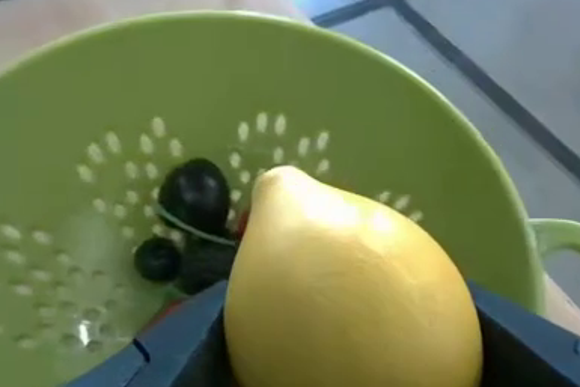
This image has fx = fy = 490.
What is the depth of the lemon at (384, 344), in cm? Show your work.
True size ≈ 4.5 cm
Opposite edges: (224, 301), (480, 370)
Size in the image = √((480 − 224)² + (370 − 301)²) = 265 px
Distance = focal length × true size / size in the image = 490 × 4.5 / 265 = 8.3 cm
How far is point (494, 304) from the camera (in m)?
0.09
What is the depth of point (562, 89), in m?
1.64
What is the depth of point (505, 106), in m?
1.58
